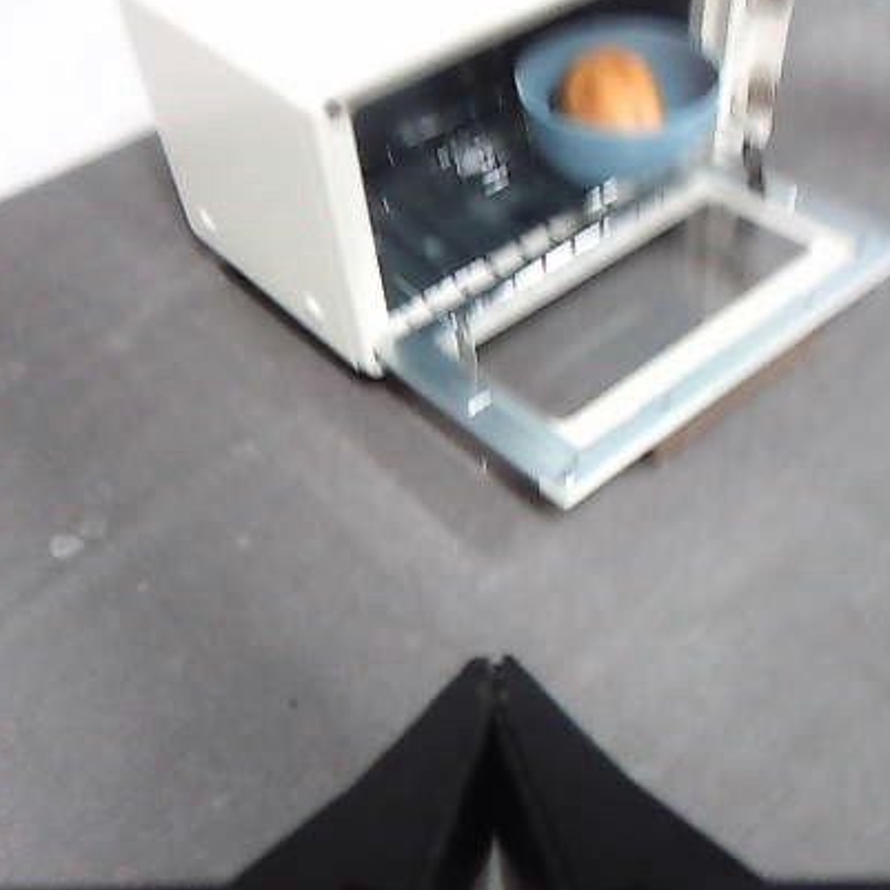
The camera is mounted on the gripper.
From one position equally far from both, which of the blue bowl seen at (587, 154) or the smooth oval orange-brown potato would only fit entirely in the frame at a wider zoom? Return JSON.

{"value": "the blue bowl"}

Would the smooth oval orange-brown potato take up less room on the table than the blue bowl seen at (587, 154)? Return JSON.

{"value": "yes"}

